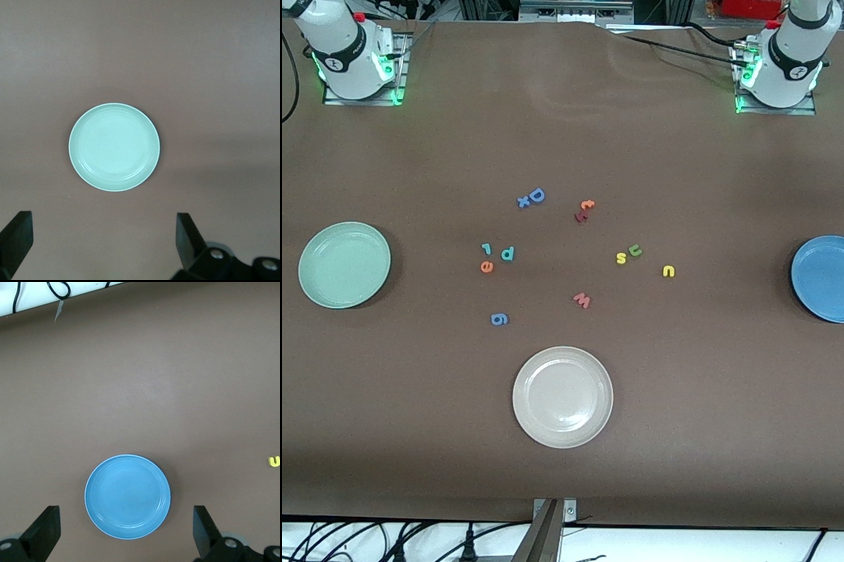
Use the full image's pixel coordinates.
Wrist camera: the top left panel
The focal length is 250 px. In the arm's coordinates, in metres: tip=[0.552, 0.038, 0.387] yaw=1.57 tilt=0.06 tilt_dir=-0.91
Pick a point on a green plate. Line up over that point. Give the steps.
Green plate: at (114, 148)
Going straight down, the gripper lands at: (123, 130)
Error right in the picture ≈ -0.021 m
Error up in the picture ≈ -0.042 m
Picture right, in the arm's axes = (cos(yaw), sin(yaw)) = (cos(1.57), sin(1.57)) = (0.001, 1.000)
Picture up, in the arm's axes = (-sin(yaw), cos(yaw)) = (-1.000, 0.001)
Move = error right × picture right + error up × picture up = -0.021 × (0.001, 1.000) + (-0.042) × (-1.000, 0.001) = (0.042, -0.021) m
Goal = tip + move = (0.552, 0.038) + (0.042, -0.021) = (0.594, 0.017) m
Length of the move = √(0.042² + (-0.021)²) = 0.047 m
Lined up before the move (within 0.02 m)? 0.047 ≥ 0.02, so no
